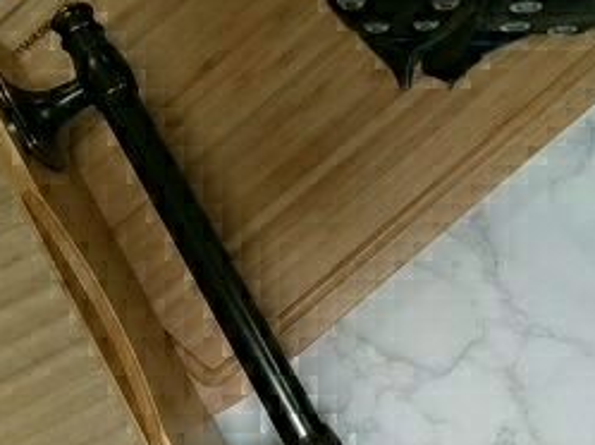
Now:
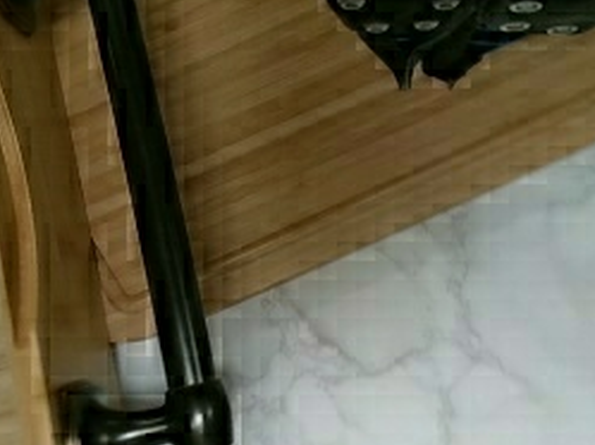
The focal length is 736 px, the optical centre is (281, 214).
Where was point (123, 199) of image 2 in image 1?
[182, 285]
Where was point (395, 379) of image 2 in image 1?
[464, 372]
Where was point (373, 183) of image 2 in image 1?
[396, 208]
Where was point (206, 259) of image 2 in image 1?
[272, 316]
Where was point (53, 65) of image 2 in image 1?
[85, 187]
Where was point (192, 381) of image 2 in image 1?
[304, 433]
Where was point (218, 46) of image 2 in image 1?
[224, 127]
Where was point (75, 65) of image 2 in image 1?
[103, 180]
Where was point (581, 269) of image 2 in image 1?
[594, 230]
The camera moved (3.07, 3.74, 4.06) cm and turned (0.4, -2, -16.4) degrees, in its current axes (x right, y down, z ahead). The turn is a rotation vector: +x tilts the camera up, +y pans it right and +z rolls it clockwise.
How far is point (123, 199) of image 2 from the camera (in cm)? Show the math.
Same point in image 1: (182, 285)
Lens distortion: small
Without the rotation = (182, 285) rotated by (-0.4, 2, 16.4) degrees = (191, 263)
Shift in x = 191 - 123 = 68 px
Pixels from centre = 191 - 281 = -90 px
Depth = (focal length * move right - pixels from centre * move ahead) / shift = (736 * 3.07 - (-90) * 4.06) / 68 = (2259.52 - (-365.4)) / 68 = 2624.92 / 68 = 38.6 cm
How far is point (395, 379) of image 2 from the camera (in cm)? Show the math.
Same point in image 1: (464, 372)
Lens distortion: small
Without the rotation = (464, 372) rotated by (-0.4, 2, 16.4) degrees = (438, 428)
Shift in y = 428 - 379 = 49 px
Pixels from centre = 428 - 214 = 214 px
Depth = (focal length * move down - pixels from centre * move ahead) / shift = (736 * 3.74 - 214 * 4.06) / 49 = (2752.64 - 868.84) / 49 = 1883.8 / 49 = 38.4 cm
